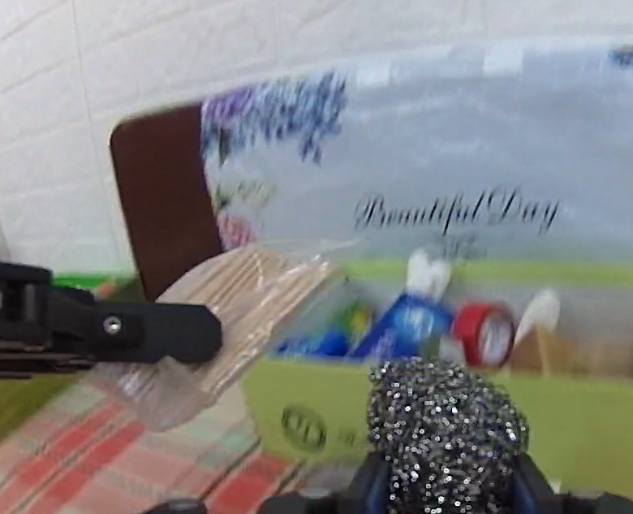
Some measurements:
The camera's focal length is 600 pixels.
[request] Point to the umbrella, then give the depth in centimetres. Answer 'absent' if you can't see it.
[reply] absent
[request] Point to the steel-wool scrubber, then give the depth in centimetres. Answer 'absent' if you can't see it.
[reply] column 449, row 465, 12.1 centimeters
